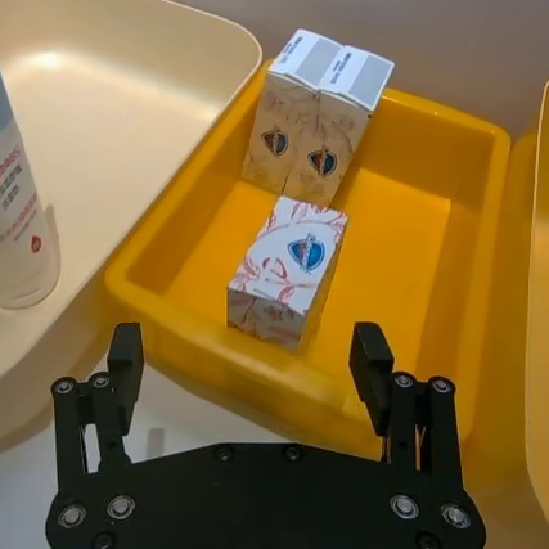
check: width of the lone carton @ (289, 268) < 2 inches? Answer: Yes
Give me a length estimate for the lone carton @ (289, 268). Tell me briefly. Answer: Tip to tip, the lone carton @ (289, 268) measures about 2.6 inches.
